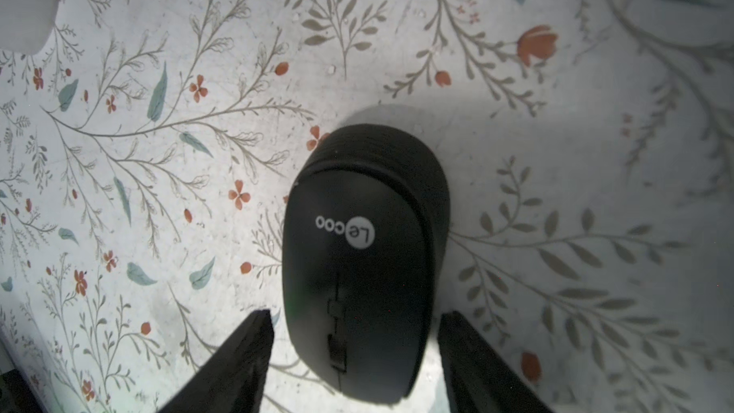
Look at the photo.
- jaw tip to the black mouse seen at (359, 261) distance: 29 mm
